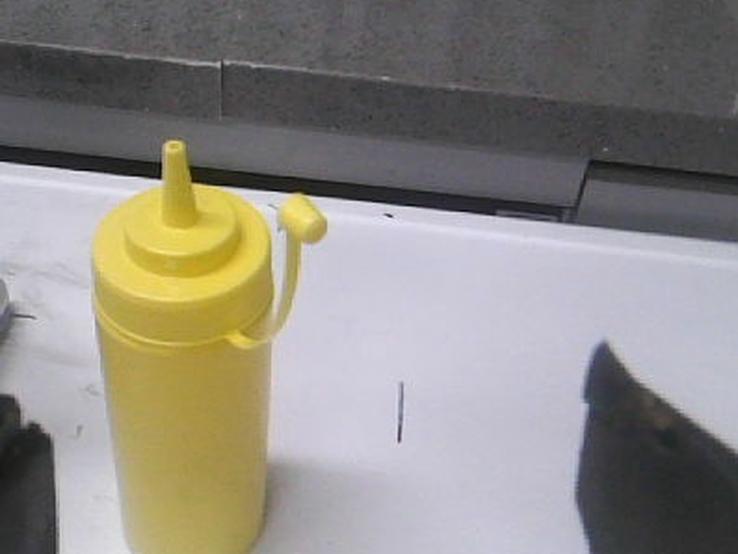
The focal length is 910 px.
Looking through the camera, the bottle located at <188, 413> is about 0.315 m away.
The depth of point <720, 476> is 0.091 m.
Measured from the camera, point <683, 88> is 0.543 m away.
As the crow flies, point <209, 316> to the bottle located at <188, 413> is 0.044 m.
